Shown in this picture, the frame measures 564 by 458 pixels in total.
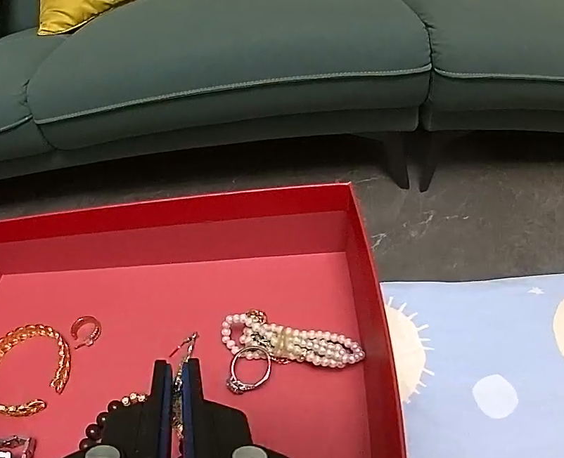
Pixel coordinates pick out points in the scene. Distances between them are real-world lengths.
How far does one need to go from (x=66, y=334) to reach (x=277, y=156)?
84.2cm

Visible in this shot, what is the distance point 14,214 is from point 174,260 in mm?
949

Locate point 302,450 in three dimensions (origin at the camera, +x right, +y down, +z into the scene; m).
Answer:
(0.013, 0.094, 0.170)

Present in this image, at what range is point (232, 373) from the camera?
196 mm

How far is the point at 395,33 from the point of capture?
642 millimetres

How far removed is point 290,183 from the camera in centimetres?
94.5

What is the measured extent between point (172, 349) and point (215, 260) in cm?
6.2

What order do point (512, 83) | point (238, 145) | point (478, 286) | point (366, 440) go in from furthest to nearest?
point (238, 145), point (512, 83), point (478, 286), point (366, 440)

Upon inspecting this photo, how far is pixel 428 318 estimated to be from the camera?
21.5cm

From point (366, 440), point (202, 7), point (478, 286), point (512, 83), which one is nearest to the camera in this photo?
point (366, 440)

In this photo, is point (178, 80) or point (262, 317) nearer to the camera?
point (262, 317)

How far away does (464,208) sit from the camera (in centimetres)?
85.0

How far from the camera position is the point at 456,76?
2.124ft

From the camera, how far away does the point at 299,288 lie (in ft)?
0.77

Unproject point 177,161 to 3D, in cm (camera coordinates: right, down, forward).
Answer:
(-25.5, -17.1, 104.7)

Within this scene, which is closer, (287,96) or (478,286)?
(478,286)

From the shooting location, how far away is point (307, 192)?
22.5 centimetres

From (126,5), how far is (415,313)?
91.7 cm

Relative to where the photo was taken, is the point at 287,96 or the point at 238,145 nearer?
the point at 287,96

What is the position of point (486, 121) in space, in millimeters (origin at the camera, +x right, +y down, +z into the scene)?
(399, -203, 747)

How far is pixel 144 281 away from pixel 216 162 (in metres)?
0.81

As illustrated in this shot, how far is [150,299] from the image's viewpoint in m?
0.24

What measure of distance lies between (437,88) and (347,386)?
62.6 centimetres
